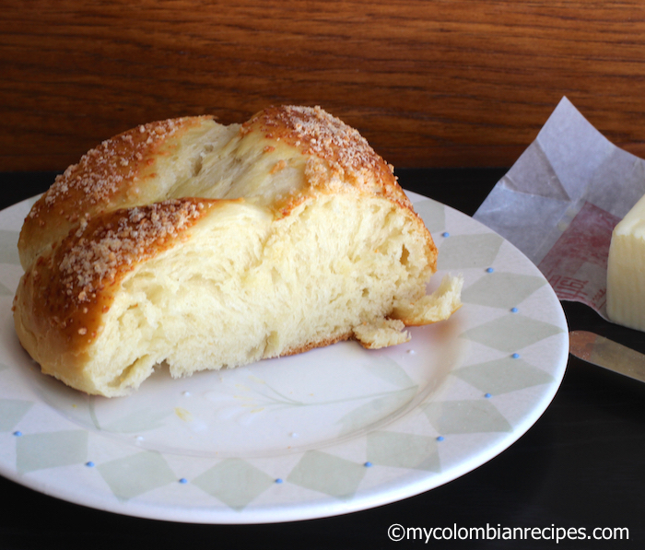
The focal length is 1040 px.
Compute the depth of the point at (502, 378) in camera coordinates. Measure in millimetres. Answer in JSON.

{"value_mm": 311}

Could you estimate how far the braided bread is from the camera? Measure in millimetres. Answer in JSON.

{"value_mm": 317}

Camera-wise, the point at (632, 386) or the point at (599, 222), which is closer? Answer in JSON.

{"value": "point at (632, 386)"}

the depth at the point at (89, 354)? Measure in millimetres. Answer in JSON.

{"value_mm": 300}

Could you work out the distance between the braided bread at (220, 251) and the point at (632, 386)? Measure in millimetres. Answer in JSON.

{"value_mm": 134}

